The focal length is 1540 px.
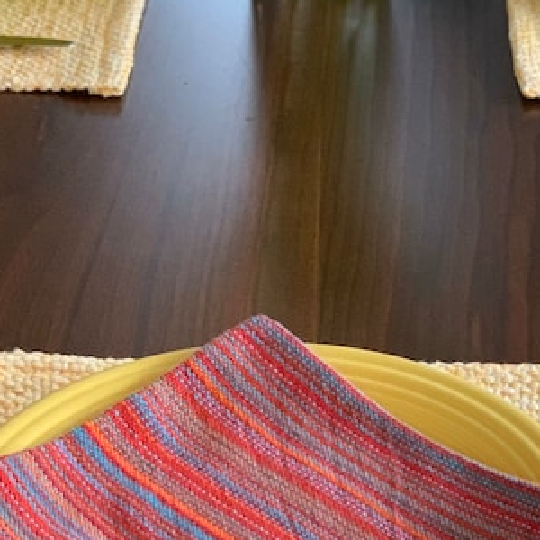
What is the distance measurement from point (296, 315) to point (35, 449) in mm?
218

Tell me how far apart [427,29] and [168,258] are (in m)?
0.35

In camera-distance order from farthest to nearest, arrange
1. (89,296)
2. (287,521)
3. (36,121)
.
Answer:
(36,121)
(89,296)
(287,521)

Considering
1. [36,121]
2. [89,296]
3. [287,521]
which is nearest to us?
[287,521]

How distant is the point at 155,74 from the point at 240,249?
0.77 feet

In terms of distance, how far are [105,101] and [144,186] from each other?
113 millimetres

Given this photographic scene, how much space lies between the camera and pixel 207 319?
83 cm

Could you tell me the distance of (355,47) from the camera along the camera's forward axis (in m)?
1.11

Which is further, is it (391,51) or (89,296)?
(391,51)

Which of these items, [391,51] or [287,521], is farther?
[391,51]

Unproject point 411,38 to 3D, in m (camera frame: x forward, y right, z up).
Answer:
(1.12, 0.10, 0.17)

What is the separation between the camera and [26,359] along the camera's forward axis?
0.78 m

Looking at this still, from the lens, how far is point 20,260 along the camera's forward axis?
2.91ft

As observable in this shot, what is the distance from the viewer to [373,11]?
1156 mm

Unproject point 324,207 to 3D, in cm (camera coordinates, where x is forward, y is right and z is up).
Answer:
(93, 3, 4)

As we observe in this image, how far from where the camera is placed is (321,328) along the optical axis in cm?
82

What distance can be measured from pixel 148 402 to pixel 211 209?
269 millimetres

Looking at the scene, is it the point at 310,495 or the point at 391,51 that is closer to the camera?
the point at 310,495

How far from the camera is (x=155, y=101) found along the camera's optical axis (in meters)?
1.05

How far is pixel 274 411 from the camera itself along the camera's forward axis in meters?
0.69

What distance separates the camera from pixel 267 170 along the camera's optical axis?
0.97m

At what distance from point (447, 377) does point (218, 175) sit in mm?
311

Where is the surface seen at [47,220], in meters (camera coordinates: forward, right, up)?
(0.92, -0.13, 0.03)
